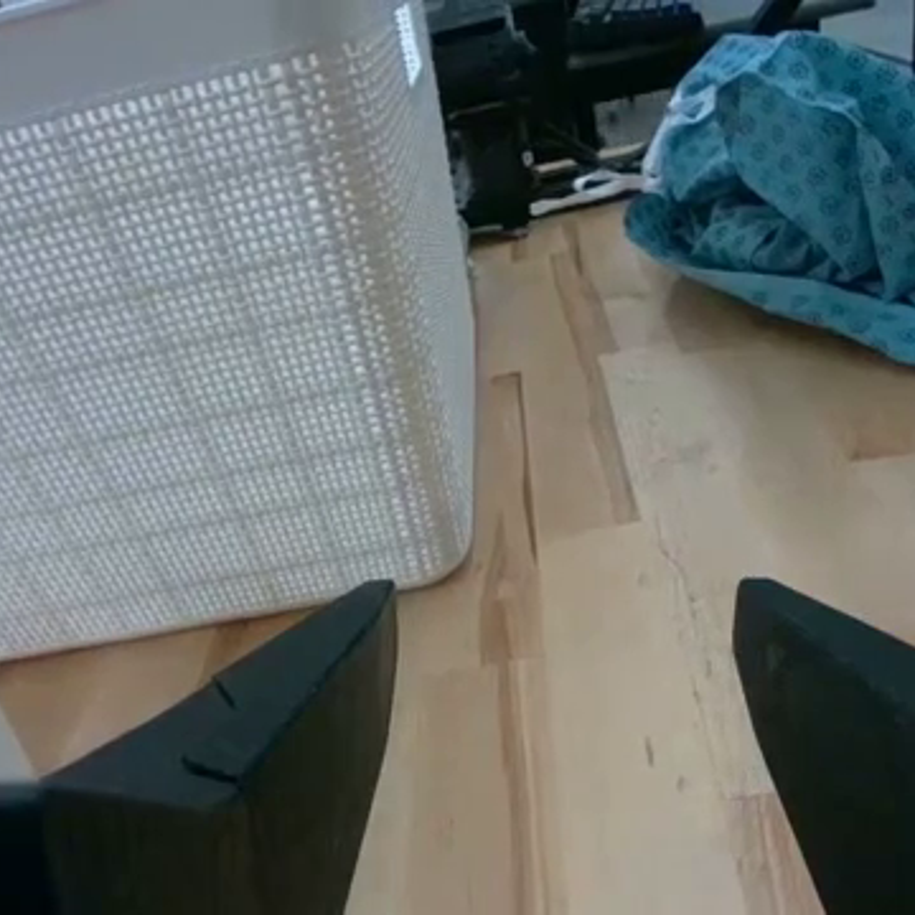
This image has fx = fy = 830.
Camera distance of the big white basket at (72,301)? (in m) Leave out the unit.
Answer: 0.25
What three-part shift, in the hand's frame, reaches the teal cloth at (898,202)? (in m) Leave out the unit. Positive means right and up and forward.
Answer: [0.17, 0.04, 0.30]
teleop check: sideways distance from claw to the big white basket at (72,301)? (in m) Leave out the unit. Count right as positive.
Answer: -0.14
